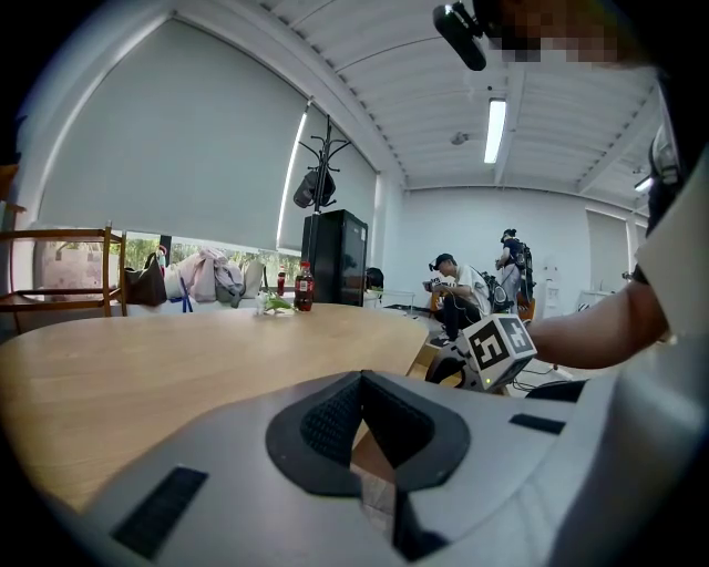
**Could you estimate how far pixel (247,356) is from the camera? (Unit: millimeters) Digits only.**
206

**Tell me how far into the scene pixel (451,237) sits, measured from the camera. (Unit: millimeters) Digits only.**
3077

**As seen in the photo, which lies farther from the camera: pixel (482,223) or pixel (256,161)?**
pixel (482,223)

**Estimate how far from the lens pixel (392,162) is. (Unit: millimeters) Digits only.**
2682

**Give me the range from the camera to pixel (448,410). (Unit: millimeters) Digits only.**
53

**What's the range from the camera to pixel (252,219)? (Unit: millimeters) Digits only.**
1149

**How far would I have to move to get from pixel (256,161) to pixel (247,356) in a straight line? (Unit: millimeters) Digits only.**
1559

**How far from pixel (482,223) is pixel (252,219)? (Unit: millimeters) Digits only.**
3798

